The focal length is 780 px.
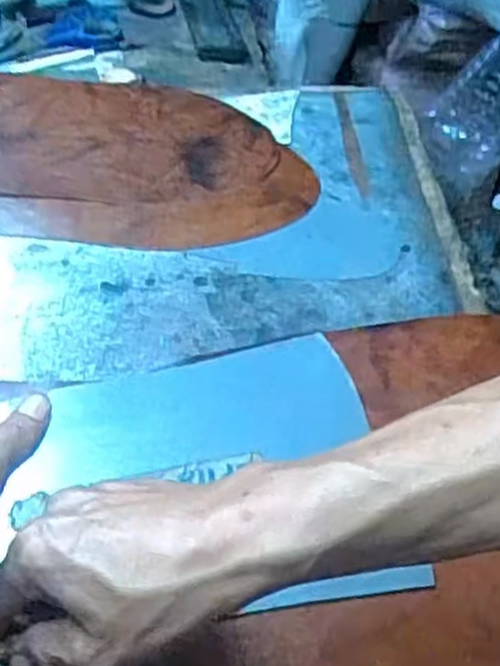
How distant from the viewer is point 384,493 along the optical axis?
10.77 inches

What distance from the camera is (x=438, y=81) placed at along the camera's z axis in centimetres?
217.3

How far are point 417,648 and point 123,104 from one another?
0.495 meters

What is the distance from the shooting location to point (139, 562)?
0.282 metres

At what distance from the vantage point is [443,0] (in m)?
1.986

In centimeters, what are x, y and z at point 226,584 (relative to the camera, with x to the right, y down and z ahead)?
(-0.8, 9.0, 27.6)

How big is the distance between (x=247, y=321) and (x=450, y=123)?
1.487m

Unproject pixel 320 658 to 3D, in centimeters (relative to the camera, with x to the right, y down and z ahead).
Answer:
(3.5, 16.3, 38.6)

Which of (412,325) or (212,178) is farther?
(212,178)

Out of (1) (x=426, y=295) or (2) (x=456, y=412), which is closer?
(2) (x=456, y=412)

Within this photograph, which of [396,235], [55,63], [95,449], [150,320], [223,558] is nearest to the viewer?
[223,558]

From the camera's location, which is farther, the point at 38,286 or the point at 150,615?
the point at 38,286

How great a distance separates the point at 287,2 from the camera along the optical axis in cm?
124.2

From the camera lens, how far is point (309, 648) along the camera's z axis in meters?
0.390

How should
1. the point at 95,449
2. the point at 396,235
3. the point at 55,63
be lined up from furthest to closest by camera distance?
the point at 55,63 > the point at 396,235 > the point at 95,449

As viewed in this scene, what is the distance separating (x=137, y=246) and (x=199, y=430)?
0.172 m

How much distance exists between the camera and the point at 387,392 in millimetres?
500

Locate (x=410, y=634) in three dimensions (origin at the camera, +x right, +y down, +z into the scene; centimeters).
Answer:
(8.3, 15.6, 40.3)

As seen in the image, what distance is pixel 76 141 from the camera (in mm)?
644

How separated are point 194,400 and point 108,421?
0.180 ft

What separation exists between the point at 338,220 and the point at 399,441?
1.138 feet

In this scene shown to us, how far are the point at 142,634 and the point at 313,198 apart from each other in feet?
1.369

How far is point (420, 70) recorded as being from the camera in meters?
2.146
